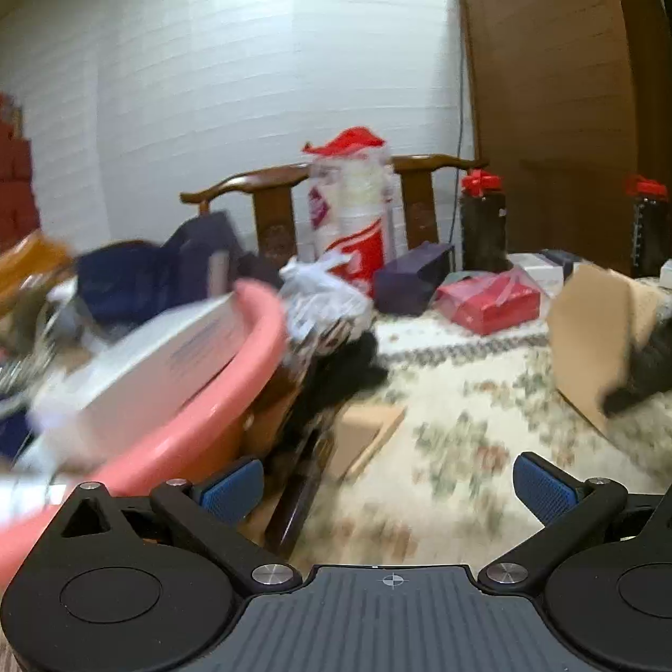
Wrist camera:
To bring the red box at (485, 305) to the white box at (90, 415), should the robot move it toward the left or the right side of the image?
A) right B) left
B
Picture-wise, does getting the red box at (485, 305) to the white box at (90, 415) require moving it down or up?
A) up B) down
B
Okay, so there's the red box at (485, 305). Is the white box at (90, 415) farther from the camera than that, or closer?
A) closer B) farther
A
